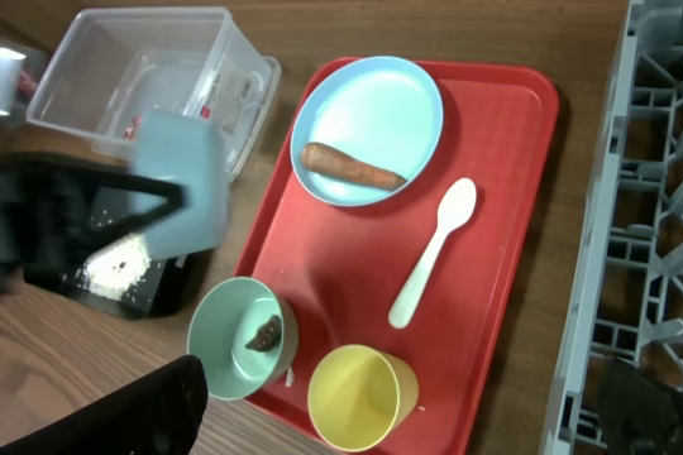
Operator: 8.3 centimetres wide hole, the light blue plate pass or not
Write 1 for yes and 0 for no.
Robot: 0
